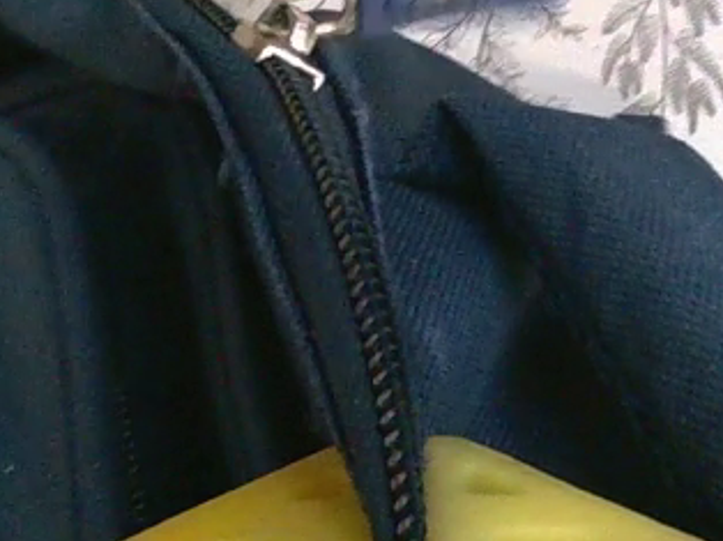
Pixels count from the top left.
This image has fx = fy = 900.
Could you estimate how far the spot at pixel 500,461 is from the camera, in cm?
8.6 cm or so.

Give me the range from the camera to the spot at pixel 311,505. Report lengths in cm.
It's 8.0 cm away.

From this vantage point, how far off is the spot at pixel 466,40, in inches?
Roughly 10.9 in from the viewpoint.

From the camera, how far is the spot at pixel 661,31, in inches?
The depth is 10.3 in.

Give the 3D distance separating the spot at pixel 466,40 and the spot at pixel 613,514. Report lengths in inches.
I'd say 8.7 in.

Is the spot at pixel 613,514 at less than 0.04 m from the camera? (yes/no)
No.

